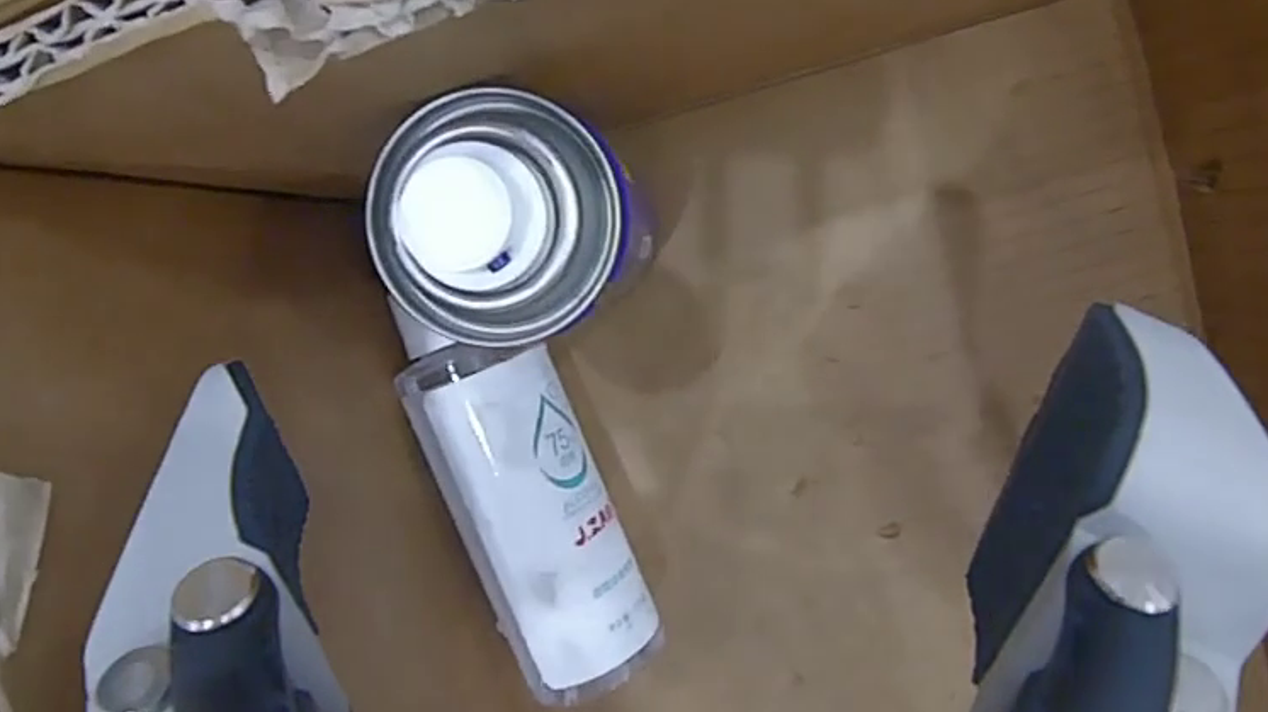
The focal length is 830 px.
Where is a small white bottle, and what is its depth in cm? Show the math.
Location: (502, 440)
Opposite edges: (452, 518), (592, 459)
Apparent size = √((592 - 452)² + (518 - 459)²) = 152 px
Real size ≈ 3.6 cm
Distance from the camera = focal length · real size / apparent size = 830 · 3.6 / 152 = 19.7 cm
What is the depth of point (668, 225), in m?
0.233
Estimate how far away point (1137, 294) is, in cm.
22.9
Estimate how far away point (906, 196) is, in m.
0.229
